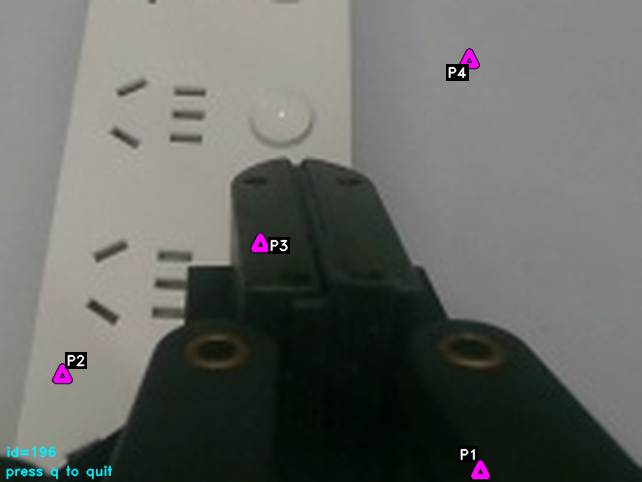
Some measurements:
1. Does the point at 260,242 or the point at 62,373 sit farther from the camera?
It would be the point at 62,373.
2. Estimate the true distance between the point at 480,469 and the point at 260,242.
approx 3.6 cm
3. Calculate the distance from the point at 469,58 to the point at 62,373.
My estimate is 14.7 cm.
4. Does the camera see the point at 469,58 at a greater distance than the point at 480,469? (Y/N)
Y
